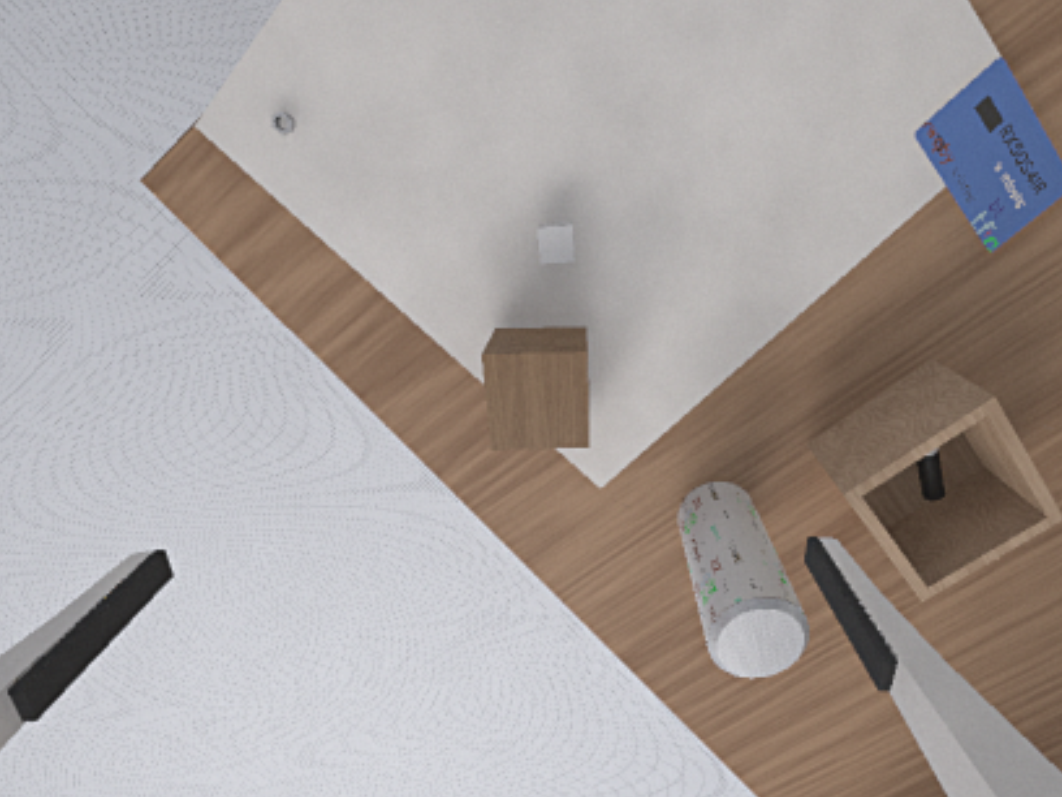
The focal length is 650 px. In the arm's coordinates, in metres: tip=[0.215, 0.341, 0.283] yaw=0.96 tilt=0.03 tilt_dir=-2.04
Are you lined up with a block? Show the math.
Block: at (555, 243)
Spot straight below the gripper: (563, 272)
Offset right in the picture: about -0.003 m
Offset up in the picture: about 0.018 m
Picture right, in the arm's axes = (cos(yaw), sin(yaw)) = (cos(0.96), sin(0.96)) = (0.574, 0.819)
Picture up, in the arm's axes = (-sin(yaw), cos(yaw)) = (-0.819, 0.574)
Move = offset right * picture right + offset up * picture up = -0.003 * (0.574, 0.819) + 0.018 * (-0.819, 0.574) = (-0.016, 0.008) m
New position = tip + move = (0.215, 0.341) + (-0.016, 0.008) = (0.199, 0.349) m
Length of the move = sqrt((-0.016)^2 + 0.008^2) = 0.018 m
Lined up (within 0.02 m)? 0.018 < 0.02, so yes
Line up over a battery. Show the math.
Battery: at (930, 475)
Spot straight below the gripper: (563, 272)
Offset right in the picture: about 0.240 m
Offset up in the picture: about -0.125 m
Picture right, in the arm's axes = (cos(yaw), sin(yaw)) = (cos(0.96), sin(0.96)) = (0.574, 0.819)
Picture up, in the arm's axes = (-sin(yaw), cos(yaw)) = (-0.819, 0.574)
Move = offset right * picture right + offset up * picture up = 0.240 * (0.574, 0.819) + (-0.125) * (-0.819, 0.574) = (0.240, 0.125) m
New position = tip + move = (0.215, 0.341) + (0.240, 0.125) = (0.455, 0.466) m
Length of the move = sqrt(0.240^2 + 0.125^2) = 0.271 m
Lined up to begin with (within 0.02 m)? 0.271 >= 0.02, so no
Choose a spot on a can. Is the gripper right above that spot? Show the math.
Can: at (740, 584)
Spot straight below the gripper: (563, 272)
Offset right in the picture: about 0.094 m
Offset up in the picture: about -0.138 m
Picture right, in the arm's axes = (cos(yaw), sin(yaw)) = (cos(0.96), sin(0.96)) = (0.574, 0.819)
Picture up, in the arm's axes = (-sin(yaw), cos(yaw)) = (-0.819, 0.574)
Move = offset right * picture right + offset up * picture up = 0.094 * (0.574, 0.819) + (-0.138) * (-0.819, 0.574) = (0.167, -0.002) m
New position = tip + move = (0.215, 0.341) + (0.167, -0.002) = (0.382, 0.339) m
Length of the move = sqrt(0.167^2 + (-0.002)^2) = 0.167 m
Lined up (within 0.02 m)? 0.167 >= 0.02, so no
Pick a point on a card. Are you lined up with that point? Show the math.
Card: at (995, 154)
Spot straight below the gripper: (563, 272)
Offset right in the picture: about 0.239 m
Offset up in the picture: about 0.066 m
Picture right, in the arm's axes = (cos(yaw), sin(yaw)) = (cos(0.96), sin(0.96)) = (0.574, 0.819)
Picture up, in the arm's axes = (-sin(yaw), cos(yaw)) = (-0.819, 0.574)
Move = offset right * picture right + offset up * picture up = 0.239 * (0.574, 0.819) + 0.066 * (-0.819, 0.574) = (0.083, 0.234) m
New position = tip + move = (0.215, 0.341) + (0.083, 0.234) = (0.298, 0.575) m
Length of the move = sqrt(0.083^2 + 0.234^2) = 0.248 m
Lined up (within 0.02 m)? 0.248 >= 0.02, so no
